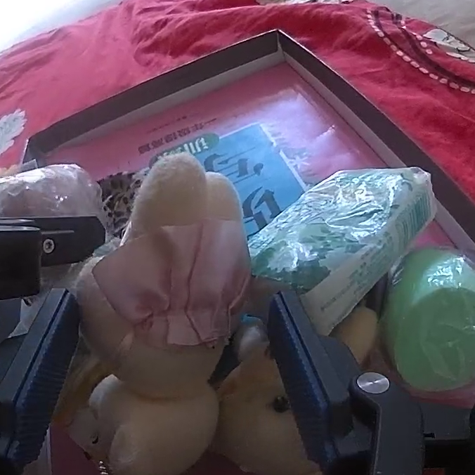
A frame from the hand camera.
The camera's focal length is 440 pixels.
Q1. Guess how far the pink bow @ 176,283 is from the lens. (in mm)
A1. I'd estimate 116 mm.

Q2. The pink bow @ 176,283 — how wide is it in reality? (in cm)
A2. Maybe 4.2 cm.

